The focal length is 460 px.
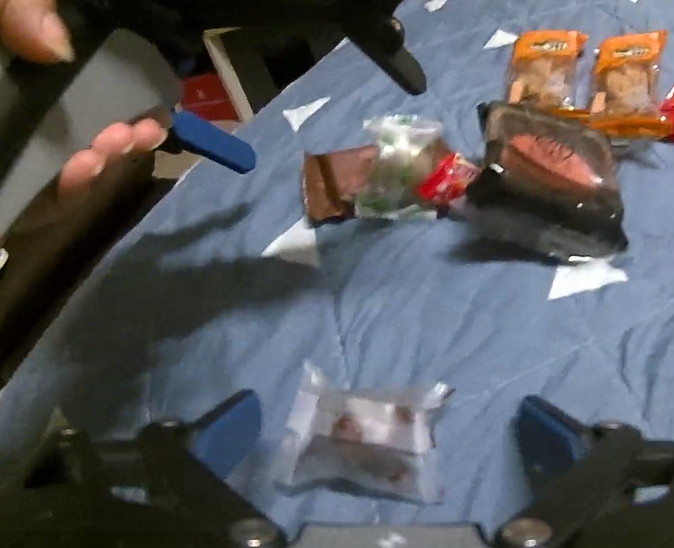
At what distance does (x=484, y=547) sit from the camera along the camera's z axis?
0.051 meters

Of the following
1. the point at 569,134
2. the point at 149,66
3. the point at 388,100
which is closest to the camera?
the point at 149,66

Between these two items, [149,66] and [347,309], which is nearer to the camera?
[149,66]

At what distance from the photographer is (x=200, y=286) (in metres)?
0.249

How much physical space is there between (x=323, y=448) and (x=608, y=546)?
11.7 cm

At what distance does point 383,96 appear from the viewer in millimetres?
325

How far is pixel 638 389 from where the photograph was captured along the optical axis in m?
0.140

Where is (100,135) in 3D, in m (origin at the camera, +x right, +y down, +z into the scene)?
(-0.073, -0.042, 0.123)

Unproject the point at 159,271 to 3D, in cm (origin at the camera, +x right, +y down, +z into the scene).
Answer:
(-11.1, -0.2, 27.2)

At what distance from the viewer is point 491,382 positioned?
0.540ft

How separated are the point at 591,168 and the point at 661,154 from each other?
7.9 cm

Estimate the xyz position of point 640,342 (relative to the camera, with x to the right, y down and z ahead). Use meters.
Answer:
(0.119, 0.026, 0.151)

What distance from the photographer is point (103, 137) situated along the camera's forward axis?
123 mm

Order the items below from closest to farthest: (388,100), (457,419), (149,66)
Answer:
1. (149,66)
2. (457,419)
3. (388,100)

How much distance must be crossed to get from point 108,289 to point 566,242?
271 millimetres

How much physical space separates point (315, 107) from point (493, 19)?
207mm

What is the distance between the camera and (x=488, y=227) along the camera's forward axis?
0.194 meters

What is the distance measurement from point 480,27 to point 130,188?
1.578ft

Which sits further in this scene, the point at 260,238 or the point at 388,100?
the point at 388,100

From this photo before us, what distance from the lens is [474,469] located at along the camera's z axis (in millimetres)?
143

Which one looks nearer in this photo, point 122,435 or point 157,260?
point 122,435

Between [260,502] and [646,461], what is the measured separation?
0.136m

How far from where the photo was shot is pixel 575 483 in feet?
0.207
